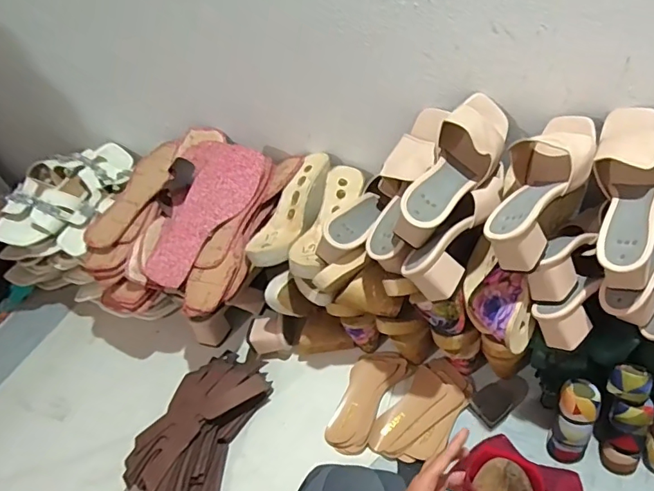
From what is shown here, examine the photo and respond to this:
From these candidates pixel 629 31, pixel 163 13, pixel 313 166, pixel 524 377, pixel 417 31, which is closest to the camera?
pixel 629 31

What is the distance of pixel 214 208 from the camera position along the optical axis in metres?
0.833

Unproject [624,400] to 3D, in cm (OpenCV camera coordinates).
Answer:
(38.3, 19.8, 55.9)

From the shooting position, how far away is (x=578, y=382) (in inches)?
24.25

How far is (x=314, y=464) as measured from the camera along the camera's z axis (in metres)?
0.689

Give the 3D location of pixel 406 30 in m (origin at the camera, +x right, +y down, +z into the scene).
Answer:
(0.110, -0.270, 0.673)

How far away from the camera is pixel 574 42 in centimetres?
59.1

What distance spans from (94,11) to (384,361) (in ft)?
2.563

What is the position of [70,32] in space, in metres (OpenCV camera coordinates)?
(-0.426, -0.352, 0.997)

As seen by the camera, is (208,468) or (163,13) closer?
(208,468)

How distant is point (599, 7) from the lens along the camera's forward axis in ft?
1.823

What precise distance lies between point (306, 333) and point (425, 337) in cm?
20.0

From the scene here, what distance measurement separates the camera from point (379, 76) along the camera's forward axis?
29.87 inches

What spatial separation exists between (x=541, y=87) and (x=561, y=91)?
25mm

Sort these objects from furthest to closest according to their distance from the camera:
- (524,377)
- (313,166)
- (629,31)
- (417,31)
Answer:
(313,166), (524,377), (417,31), (629,31)

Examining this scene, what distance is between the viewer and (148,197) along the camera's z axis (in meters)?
0.877

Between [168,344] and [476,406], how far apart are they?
24.54 inches

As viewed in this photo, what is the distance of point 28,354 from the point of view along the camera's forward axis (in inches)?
38.45

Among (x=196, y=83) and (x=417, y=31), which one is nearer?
(x=417, y=31)

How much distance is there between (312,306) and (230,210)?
7.89 inches

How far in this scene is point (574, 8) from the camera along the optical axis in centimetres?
56.7

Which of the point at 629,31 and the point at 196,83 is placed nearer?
the point at 629,31

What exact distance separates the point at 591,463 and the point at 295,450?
17.14 inches
